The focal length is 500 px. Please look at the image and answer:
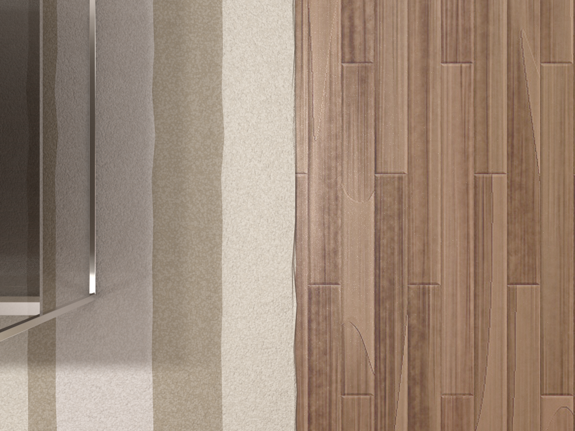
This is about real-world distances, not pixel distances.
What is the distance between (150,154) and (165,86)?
7.1 inches

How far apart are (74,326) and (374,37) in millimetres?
1074

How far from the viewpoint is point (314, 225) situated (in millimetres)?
1287

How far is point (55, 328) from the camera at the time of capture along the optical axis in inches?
50.4

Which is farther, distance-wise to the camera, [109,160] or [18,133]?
[109,160]

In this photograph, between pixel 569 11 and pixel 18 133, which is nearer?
pixel 18 133

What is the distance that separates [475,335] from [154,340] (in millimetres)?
827

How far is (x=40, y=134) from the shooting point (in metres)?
1.02

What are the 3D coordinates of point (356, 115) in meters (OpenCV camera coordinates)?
(0.18, -0.26, 1.29)

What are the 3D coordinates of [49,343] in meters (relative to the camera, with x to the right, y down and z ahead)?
(-0.61, 0.33, 1.28)

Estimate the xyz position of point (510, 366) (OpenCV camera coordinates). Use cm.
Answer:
(58, 39, 129)

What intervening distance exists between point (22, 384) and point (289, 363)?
687mm

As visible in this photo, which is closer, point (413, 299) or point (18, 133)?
point (18, 133)

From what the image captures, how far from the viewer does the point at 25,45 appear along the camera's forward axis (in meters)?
1.02

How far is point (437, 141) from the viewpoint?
4.22 ft

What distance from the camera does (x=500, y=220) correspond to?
1287 millimetres

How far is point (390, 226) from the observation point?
1.29 m

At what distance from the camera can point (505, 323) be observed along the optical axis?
4.22 feet

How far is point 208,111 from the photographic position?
4.20ft

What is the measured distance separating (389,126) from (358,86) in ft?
0.43

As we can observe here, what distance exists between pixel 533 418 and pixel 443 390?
24 cm
